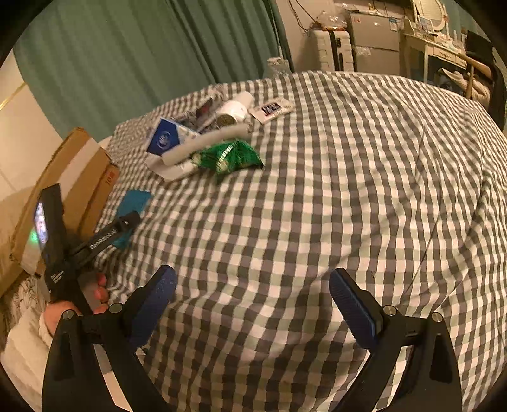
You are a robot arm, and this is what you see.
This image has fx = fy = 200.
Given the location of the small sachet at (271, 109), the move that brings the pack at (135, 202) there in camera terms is 21.2 cm to the right, 14.9 cm up and 1.6 cm forward.
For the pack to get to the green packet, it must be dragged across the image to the right.
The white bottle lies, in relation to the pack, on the right side of it in the image.
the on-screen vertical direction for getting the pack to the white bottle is up
